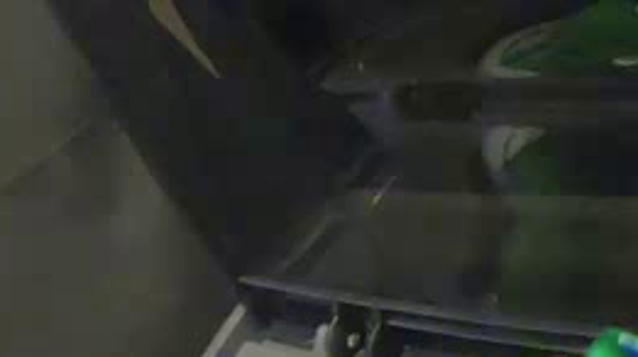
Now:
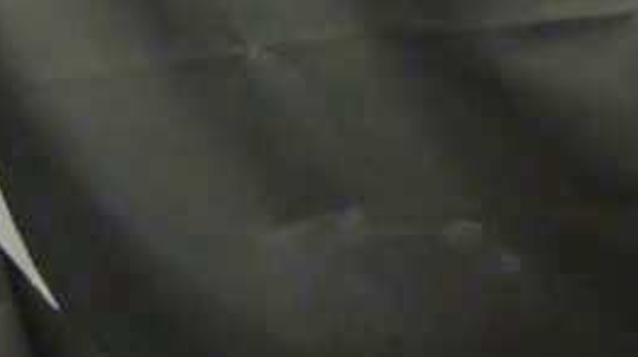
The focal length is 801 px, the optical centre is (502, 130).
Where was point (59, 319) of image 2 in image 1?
[218, 84]
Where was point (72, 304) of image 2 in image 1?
[229, 60]
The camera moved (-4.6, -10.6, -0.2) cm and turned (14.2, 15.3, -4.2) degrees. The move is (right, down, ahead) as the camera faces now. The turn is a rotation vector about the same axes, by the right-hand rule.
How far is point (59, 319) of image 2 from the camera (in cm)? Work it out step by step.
Same point in image 1: (218, 84)
Lens distortion: too large to triangulate
Estimated depth ≈ 65.0 cm
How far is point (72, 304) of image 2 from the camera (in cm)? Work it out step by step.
Same point in image 1: (229, 60)
Lens distortion: too large to triangulate
Estimated depth ≈ 66.3 cm
